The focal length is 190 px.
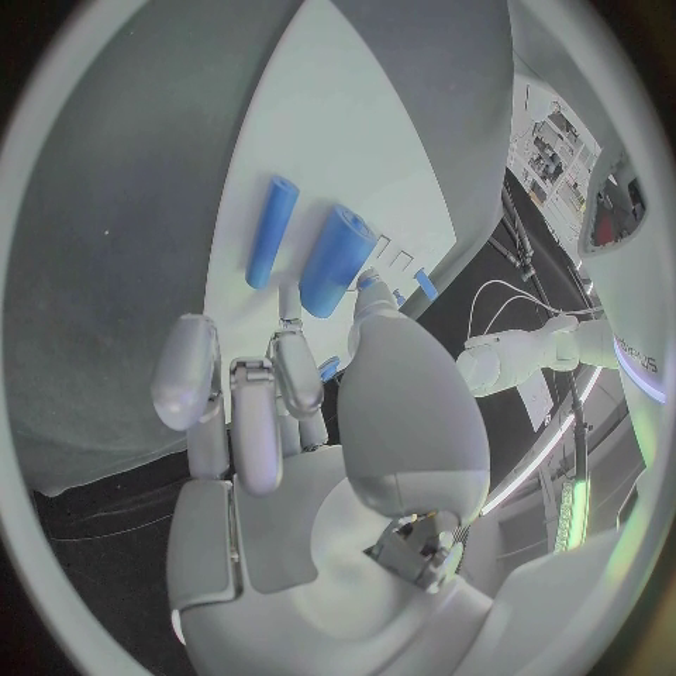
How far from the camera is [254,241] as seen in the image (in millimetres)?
88

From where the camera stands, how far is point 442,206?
183mm

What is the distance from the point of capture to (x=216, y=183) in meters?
0.065

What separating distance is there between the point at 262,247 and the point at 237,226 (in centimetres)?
1.7

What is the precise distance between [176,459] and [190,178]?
3.003 feet

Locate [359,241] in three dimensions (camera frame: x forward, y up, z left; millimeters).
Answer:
(101, 43, -16)

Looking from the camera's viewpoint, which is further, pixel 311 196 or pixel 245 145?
pixel 311 196

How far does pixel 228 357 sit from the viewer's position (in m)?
0.159

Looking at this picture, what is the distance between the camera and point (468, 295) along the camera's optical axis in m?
0.647

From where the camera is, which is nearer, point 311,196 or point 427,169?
point 311,196

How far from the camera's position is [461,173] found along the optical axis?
0.155 metres

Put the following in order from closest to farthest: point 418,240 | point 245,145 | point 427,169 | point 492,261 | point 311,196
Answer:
point 245,145
point 311,196
point 427,169
point 418,240
point 492,261

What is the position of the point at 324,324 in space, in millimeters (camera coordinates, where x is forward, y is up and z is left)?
(231, 12, 8)

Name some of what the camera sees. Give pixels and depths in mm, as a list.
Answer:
- thick blue cylinder (337, 257): 107 mm

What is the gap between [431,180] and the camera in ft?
0.454

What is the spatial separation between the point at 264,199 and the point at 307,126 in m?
0.035

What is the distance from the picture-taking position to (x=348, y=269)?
0.113 meters

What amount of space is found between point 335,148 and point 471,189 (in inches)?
9.55
